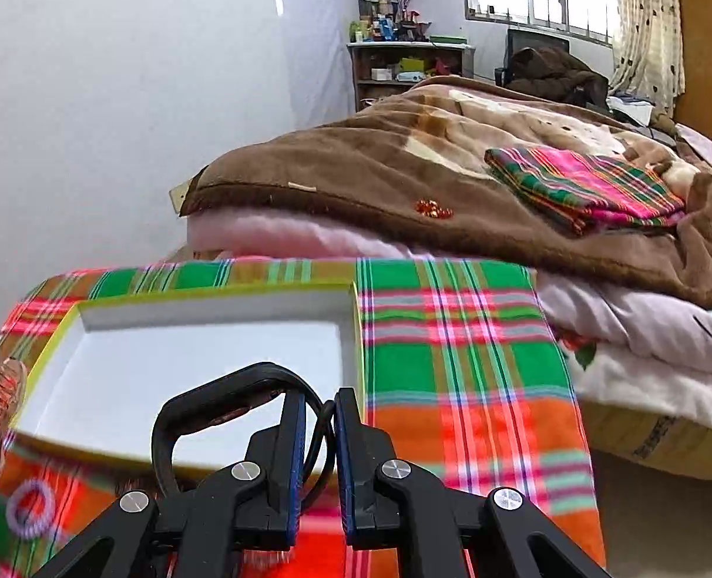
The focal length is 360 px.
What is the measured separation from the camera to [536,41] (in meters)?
1.690

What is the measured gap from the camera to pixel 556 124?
0.853 metres

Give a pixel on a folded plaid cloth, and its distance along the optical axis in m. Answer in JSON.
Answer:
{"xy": [583, 185], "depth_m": 0.541}

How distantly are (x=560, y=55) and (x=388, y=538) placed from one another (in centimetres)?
245.6

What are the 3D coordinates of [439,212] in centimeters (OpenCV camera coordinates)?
(11.8, -10.7, 48.9)

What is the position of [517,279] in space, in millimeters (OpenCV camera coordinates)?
(156, -11, 324)

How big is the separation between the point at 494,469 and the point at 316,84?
6.482 feet

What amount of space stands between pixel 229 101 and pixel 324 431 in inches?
56.96

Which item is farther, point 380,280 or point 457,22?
point 457,22

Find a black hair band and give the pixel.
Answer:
(201, 403)

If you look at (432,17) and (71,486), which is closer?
(71,486)

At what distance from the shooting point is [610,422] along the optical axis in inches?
15.21

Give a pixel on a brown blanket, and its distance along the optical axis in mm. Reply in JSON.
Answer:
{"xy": [378, 180], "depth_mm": 520}

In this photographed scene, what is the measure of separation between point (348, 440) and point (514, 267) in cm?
30.7

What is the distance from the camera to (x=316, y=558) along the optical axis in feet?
0.499

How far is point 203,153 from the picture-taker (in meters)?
1.185

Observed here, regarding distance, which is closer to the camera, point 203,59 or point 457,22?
point 203,59

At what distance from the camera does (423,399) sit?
23.2cm

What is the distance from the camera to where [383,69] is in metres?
2.003

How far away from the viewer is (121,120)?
83.1 cm
